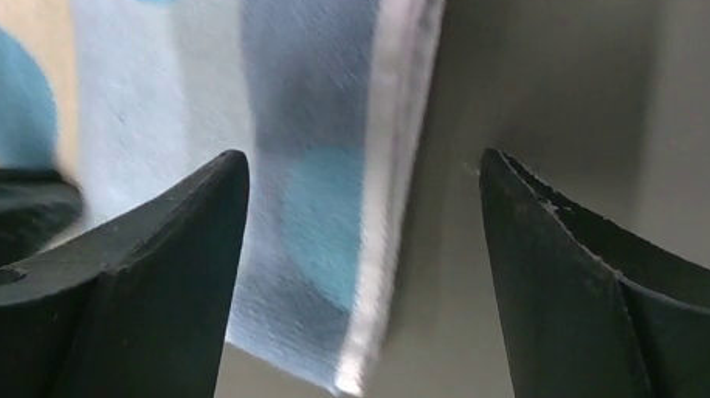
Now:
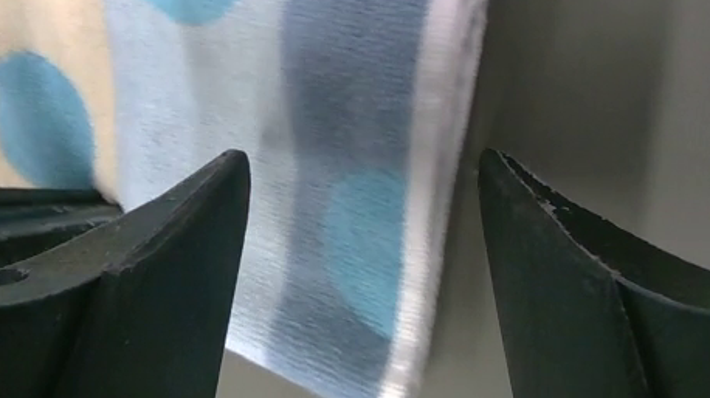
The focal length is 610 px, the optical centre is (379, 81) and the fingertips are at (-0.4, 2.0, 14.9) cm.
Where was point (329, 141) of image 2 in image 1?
[289, 120]
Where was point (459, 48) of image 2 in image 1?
[415, 28]
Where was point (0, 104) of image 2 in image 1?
out of view
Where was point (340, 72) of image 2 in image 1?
[299, 51]
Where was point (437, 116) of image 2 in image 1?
[393, 95]
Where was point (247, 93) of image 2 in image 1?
[208, 72]
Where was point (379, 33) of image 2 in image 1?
[337, 13]
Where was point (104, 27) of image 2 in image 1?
[66, 3]
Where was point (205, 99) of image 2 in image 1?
[167, 78]
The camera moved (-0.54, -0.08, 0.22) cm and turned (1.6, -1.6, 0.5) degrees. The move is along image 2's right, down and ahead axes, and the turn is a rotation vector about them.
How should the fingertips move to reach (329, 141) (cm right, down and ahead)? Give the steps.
Same point in image 1: (289, 120)
Lens distortion: small
Without the rotation = (289, 120) rotated by (-1.6, 1.6, -0.5) degrees = (307, 138)
Parallax in x = 307 - 329 = -22 px
Pixels from centre = 307 - 379 = -72 px
Depth = (focal length × move right - pixels from centre × move ahead) / parallax = (610 × (-0.54) - (-72) × 0.22) / (-22) = (-329.4 - (-15.84)) / (-22) = -313.56 / (-22) = 14.3 cm
Right of the camera = (x - centre x) × depth / focal length = (329 - 379) × 14.3 / 610 = -1.2 cm
Down from the camera = (y - centre y) × depth / focal length = (141 - 81) × 14.3 / 610 = 1.4 cm
Offset = (right, down, depth) - fingertips = (-1.2, 1.4, 14.3) - (-0.4, 2.0, 14.9) = (-0.8, -0.6, -0.6) cm
Between the fingers? yes
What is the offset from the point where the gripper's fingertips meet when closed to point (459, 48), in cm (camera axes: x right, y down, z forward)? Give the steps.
Same point in image 1: (415, 28)
Lens distortion: small
Without the rotation = (415, 28) rotated by (-1.6, 1.6, -0.5) degrees = (432, 45)
Parallax in x = 432 - 459 = -27 px
Pixels from centre = 432 - 379 = 53 px
Depth = (focal length × move right - pixels from centre × move ahead) / parallax = (610 × (-0.54) - 53 × 0.22) / (-27) = (-329.4 - 11.66) / (-27) = -341.06 / (-27) = 12.6 cm
Right of the camera = (x - centre x) × depth / focal length = (459 - 379) × 12.6 / 610 = 1.7 cm
Down from the camera = (y - centre y) × depth / focal length = (48 - 81) × 12.6 / 610 = -0.7 cm
Offset = (right, down, depth) - fingertips = (1.7, -0.7, 12.6) - (-0.4, 2.0, 14.9) = (2.1, -2.7, -2.3) cm
Between the fingers? no
